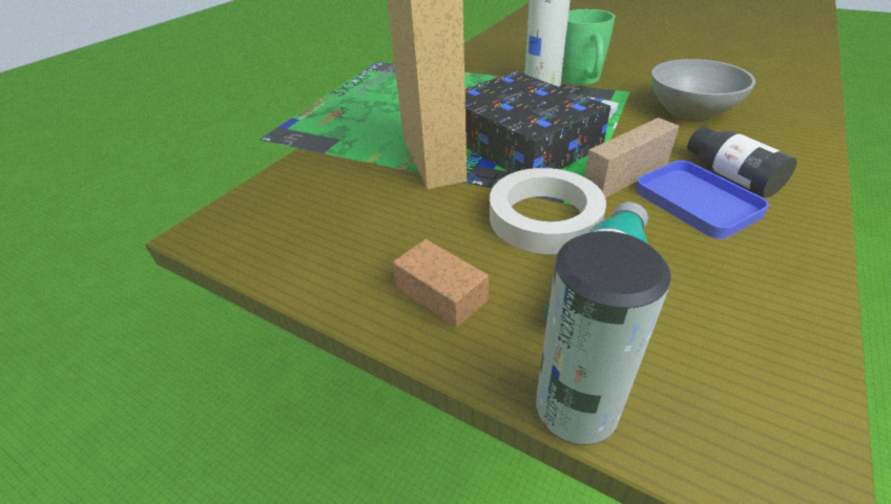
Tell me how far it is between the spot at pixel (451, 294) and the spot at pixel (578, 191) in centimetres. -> 19
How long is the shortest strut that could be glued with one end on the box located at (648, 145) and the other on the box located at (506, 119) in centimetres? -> 4
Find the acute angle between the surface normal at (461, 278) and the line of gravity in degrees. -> 0
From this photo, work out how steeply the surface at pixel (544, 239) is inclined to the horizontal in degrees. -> 90
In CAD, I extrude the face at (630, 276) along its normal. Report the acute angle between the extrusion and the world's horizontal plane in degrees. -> 90
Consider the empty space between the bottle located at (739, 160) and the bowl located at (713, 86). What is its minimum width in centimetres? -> 5
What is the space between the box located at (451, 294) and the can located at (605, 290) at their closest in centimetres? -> 8
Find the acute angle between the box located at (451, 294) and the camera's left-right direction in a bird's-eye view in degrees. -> 43
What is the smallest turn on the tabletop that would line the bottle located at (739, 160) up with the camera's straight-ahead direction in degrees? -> 26
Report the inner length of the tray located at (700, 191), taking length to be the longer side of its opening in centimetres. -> 10
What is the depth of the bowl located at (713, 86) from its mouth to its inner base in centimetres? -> 5
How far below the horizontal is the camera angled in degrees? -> 41
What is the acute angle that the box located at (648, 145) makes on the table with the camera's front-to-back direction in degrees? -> 57
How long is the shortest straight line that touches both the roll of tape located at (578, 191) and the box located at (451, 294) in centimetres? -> 7
